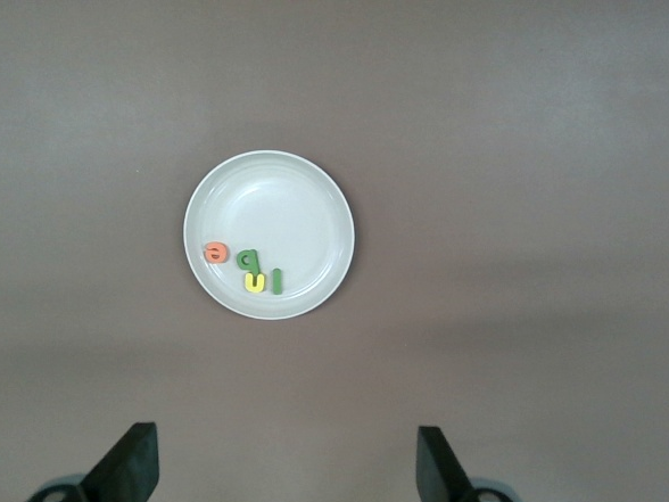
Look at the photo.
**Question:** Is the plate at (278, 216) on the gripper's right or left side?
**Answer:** Left.

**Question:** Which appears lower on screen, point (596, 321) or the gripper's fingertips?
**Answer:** The gripper's fingertips.

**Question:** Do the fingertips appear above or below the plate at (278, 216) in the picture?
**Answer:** Below.

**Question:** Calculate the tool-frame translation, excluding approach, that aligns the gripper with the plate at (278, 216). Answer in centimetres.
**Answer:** 4 centimetres to the left, then 9 centimetres up.

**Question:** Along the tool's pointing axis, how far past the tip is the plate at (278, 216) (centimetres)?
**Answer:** 38 centimetres.

